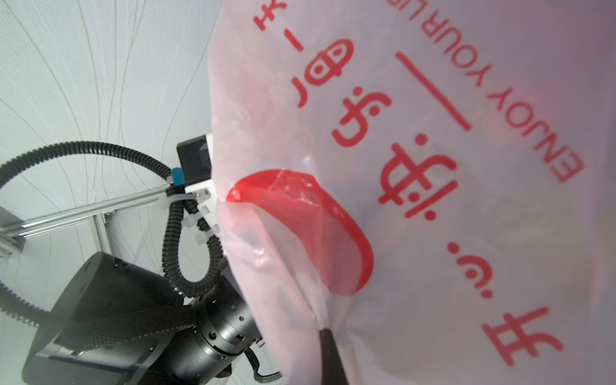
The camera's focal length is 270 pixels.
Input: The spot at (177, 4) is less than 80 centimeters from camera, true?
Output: Yes
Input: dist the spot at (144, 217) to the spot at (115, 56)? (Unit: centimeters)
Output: Approx. 49.8 centimeters
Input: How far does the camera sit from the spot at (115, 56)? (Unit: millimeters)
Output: Approx. 462 millimeters
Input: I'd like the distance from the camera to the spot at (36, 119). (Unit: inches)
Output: Approx. 19.2 inches
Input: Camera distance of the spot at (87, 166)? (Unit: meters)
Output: Approx. 0.639 meters
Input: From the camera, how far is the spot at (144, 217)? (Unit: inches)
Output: Approx. 32.6 inches
